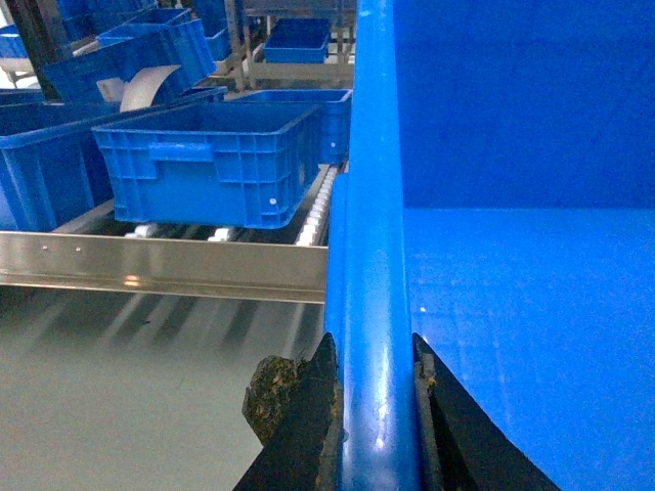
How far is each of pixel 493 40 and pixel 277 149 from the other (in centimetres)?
47.9

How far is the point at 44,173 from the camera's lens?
68.2cm

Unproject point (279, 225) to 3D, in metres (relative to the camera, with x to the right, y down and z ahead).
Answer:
(-0.099, -0.051, 0.715)

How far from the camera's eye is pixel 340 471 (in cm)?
7.4

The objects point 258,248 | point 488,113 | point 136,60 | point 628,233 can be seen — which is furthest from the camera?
point 136,60

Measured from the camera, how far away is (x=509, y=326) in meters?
0.263

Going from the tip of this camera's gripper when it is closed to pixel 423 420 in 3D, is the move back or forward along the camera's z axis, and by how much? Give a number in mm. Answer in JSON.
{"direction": "back", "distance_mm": 21}

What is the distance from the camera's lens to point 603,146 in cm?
26.9

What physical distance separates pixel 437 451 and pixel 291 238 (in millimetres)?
687

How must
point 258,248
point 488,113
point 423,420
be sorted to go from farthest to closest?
1. point 258,248
2. point 488,113
3. point 423,420

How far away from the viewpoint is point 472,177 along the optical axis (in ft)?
0.966

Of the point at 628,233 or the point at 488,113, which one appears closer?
the point at 488,113

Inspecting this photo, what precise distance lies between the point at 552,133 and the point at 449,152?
0.208 feet

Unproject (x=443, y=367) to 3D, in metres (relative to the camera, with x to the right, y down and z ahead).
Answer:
(0.022, 0.023, 0.084)

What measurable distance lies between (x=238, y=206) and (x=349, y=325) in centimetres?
65.5

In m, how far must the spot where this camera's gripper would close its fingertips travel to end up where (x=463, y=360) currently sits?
0.171

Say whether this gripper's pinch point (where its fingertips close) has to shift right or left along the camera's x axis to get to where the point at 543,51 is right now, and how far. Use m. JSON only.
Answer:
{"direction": "right", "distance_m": 0.099}

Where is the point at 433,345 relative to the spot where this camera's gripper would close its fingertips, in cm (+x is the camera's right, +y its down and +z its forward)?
(5.1, 3.4, 15.7)

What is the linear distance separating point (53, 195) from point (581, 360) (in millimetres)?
798

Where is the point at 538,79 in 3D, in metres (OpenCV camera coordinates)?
(0.111, -0.097, 0.227)

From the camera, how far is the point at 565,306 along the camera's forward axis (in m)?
0.270

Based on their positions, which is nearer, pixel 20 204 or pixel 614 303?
pixel 614 303

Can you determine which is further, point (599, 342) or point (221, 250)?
point (221, 250)

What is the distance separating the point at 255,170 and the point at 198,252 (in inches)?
6.35

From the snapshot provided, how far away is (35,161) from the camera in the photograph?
26.03 inches

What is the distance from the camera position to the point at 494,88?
0.232 metres

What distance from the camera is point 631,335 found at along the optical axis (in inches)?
10.14
